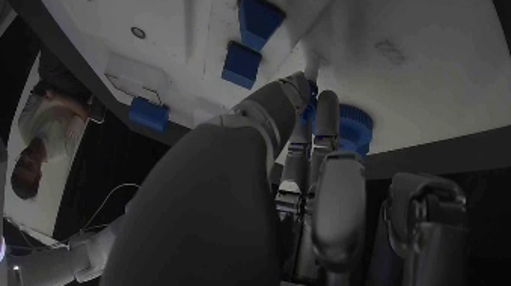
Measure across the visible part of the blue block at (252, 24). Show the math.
True size ≈ 1.8 cm
Opposite edges: (244, 43), (264, 2)
Apparent size = sqrt((264 - 244)^2 + (43 - 2)^2) = 46 px
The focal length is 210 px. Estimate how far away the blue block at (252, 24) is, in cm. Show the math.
Distance = focal length * true size / apparent size = 210 * 1.8 / 46 = 8.2 cm
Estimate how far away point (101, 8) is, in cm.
10.2
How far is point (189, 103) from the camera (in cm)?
24.2
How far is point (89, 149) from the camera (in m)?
1.350
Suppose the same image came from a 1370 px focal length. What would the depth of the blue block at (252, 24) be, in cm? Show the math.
Distance = focal length * true size / apparent size = 1370 * 1.8 / 46 = 53.6 cm
